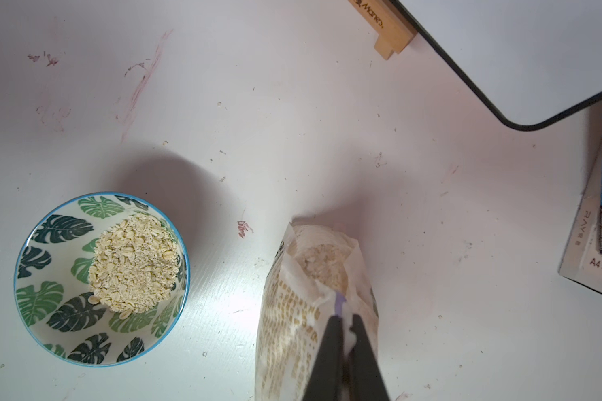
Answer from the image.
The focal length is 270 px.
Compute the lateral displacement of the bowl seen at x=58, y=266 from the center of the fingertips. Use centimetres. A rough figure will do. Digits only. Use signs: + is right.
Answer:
-23
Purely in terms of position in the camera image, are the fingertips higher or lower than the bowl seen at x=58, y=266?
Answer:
lower
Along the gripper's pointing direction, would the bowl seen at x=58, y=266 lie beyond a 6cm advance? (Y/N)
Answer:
Y
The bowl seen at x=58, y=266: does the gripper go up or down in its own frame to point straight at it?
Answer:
down
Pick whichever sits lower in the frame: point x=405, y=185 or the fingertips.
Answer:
the fingertips
